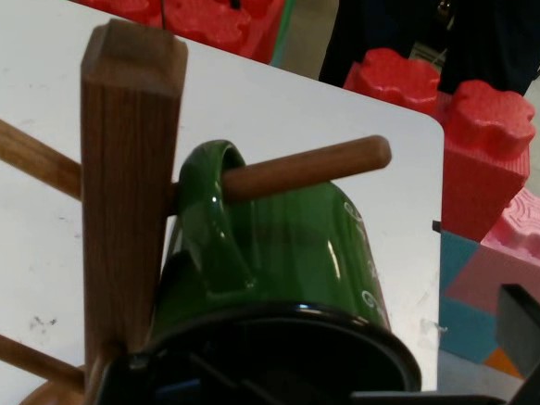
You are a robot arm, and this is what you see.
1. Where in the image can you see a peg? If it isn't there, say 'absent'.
(304,170)
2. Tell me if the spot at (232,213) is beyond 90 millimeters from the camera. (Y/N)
Y
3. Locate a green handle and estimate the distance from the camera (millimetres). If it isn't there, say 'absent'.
(213,217), 146 millimeters
